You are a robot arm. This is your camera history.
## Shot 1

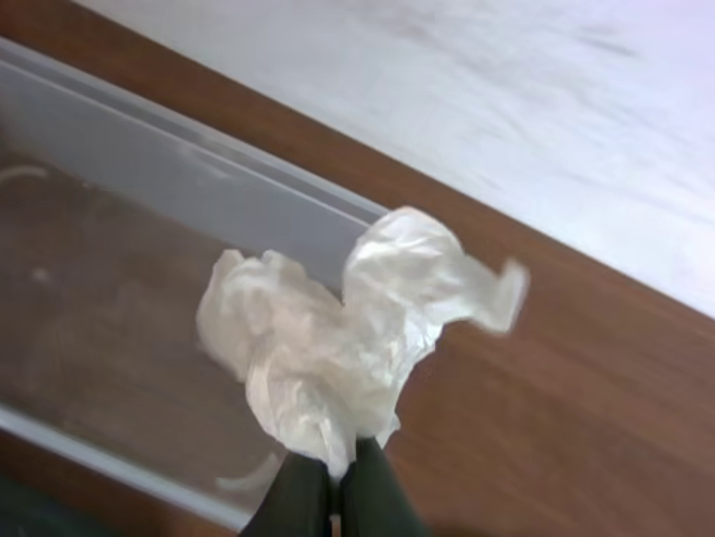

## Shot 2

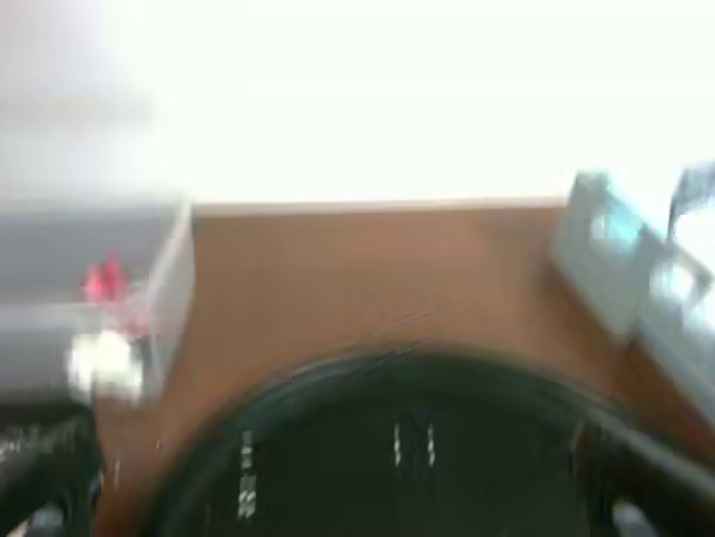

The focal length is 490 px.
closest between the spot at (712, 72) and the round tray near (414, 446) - The round tray near (414, 446).
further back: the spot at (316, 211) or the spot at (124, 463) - The spot at (316, 211).
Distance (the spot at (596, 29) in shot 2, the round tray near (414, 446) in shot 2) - 53.3 centimetres.
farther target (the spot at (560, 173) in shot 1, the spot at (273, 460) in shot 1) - The spot at (560, 173) in shot 1.
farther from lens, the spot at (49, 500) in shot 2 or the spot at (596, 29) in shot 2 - The spot at (596, 29) in shot 2.
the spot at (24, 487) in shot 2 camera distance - 7.1 centimetres.
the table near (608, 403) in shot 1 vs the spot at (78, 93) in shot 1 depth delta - 6.1 centimetres.
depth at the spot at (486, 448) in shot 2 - 32.8 centimetres.
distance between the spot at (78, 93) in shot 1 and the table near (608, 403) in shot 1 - 45.6 centimetres.
